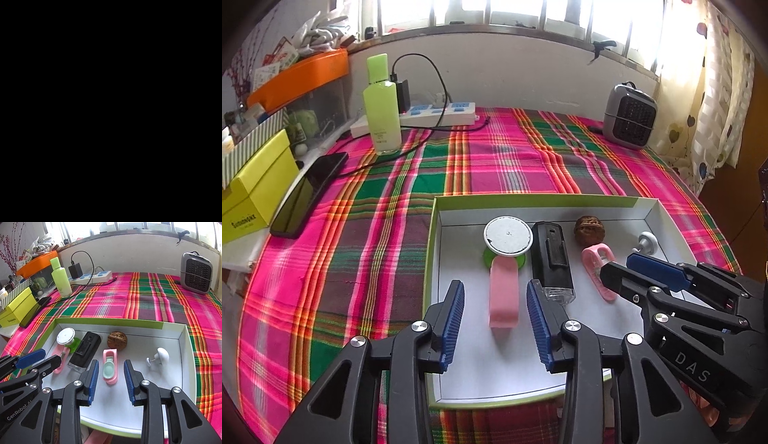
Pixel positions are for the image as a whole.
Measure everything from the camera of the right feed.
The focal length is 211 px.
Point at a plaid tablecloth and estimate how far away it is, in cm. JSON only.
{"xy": [495, 160], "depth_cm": 26.7}
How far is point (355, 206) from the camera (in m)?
0.20
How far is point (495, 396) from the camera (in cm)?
10.3
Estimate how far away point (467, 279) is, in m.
0.16
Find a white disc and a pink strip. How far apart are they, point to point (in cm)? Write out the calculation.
White disc: pixel (508, 235), depth ≈ 14.5 cm
Pink strip: pixel (504, 297), depth ≈ 12.5 cm
Difference across the image ≈ 3.8 cm
Depth difference = 14.5 - 12.5 = 2.0 cm
Distance = sqrt(difference across the image^2 + depth difference^2) = sqrt(3.8^2 + 2.0^2) = 4.3 cm
